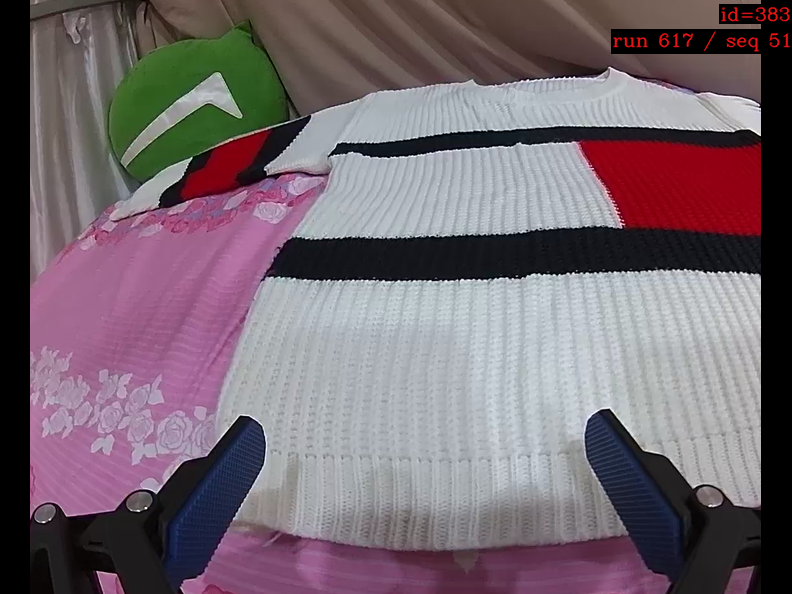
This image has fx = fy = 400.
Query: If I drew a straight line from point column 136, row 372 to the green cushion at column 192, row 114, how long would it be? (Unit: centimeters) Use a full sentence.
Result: Between point column 136, row 372 and the green cushion at column 192, row 114, the distance is 54.0 centimetres.
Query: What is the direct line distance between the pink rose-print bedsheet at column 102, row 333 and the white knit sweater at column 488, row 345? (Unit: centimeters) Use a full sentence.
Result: Between the pink rose-print bedsheet at column 102, row 333 and the white knit sweater at column 488, row 345, the distance is 29.9 centimetres.
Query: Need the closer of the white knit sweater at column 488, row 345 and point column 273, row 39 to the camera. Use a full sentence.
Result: Looking at the white knit sweater at column 488, row 345 and point column 273, row 39, what sits nearer the lens is the white knit sweater at column 488, row 345.
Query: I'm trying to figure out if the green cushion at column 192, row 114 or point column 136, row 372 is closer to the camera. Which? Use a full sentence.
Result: Comparing the green cushion at column 192, row 114 and point column 136, row 372, the smaller distance from the camera belongs to point column 136, row 372.
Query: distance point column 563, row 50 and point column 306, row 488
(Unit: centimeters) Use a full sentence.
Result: Taking depth into account, point column 563, row 50 and point column 306, row 488 are 62.8 centimetres apart.
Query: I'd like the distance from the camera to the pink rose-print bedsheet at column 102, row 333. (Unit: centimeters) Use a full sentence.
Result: From the viewpoint of this photo, the pink rose-print bedsheet at column 102, row 333 is 26.2 centimetres away.
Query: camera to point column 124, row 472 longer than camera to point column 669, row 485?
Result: yes
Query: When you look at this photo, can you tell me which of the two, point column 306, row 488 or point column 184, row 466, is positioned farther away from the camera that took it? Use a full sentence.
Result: In terms of distance to the camera, between point column 306, row 488 and point column 184, row 466 the larger belongs to point column 306, row 488.
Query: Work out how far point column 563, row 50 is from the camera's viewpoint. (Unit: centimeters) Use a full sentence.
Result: Point column 563, row 50 sits 47.5 centimetres from the camera.
